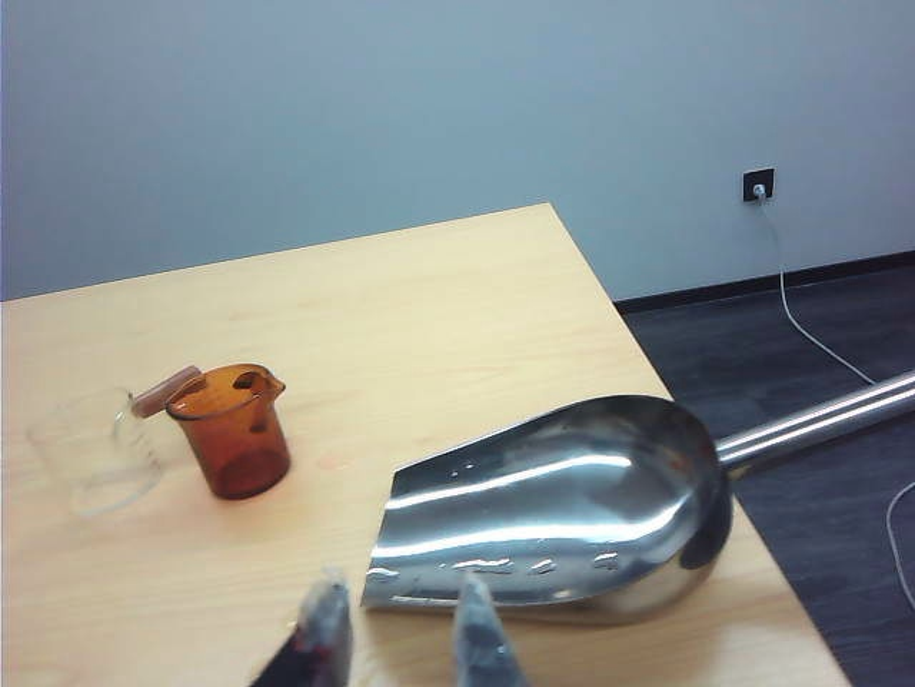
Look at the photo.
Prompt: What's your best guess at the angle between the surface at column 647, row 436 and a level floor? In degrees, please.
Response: ~51°

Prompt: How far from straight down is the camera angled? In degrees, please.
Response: ~62°

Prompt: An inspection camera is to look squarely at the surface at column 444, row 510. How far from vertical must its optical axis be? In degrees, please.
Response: ~15°

